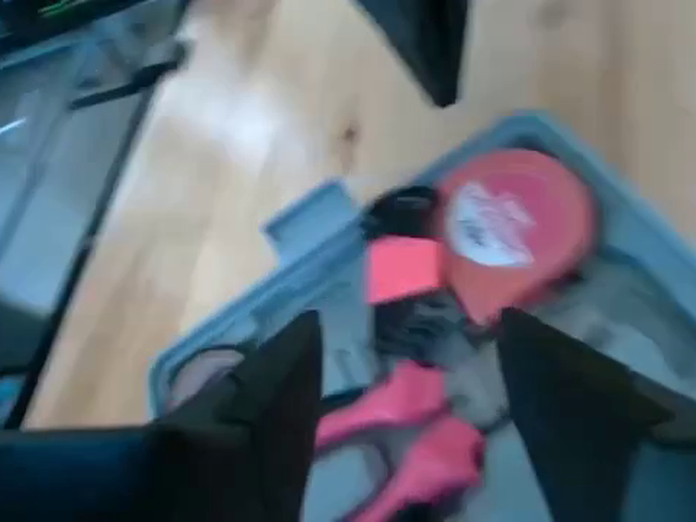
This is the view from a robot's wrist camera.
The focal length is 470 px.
Prompt: distance the surface at (593,329) and the surface at (643,64)
In metres, please.
Response: 0.12

Prompt: Tell me the distance between the camera and the surface at (593,329). In metres, please.
Response: 0.15

Prompt: Report the depth value at the surface at (506,100). In metres, please.
Response: 0.21

Prompt: Give the depth of the surface at (303,447) relative to the camera. In metres, please.
Response: 0.09

